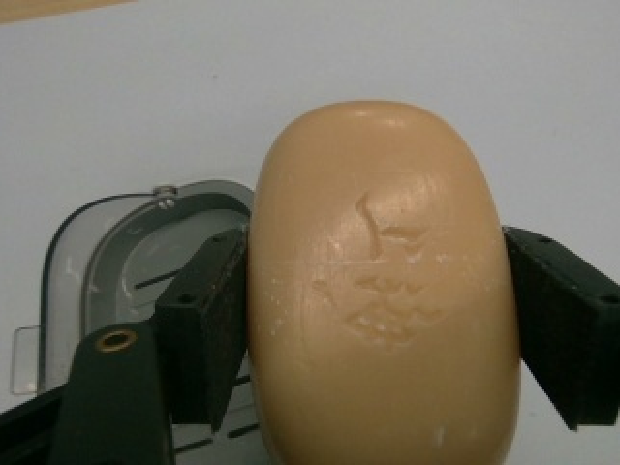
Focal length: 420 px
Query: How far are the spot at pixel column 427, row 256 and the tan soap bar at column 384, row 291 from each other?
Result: approximately 1.1 centimetres
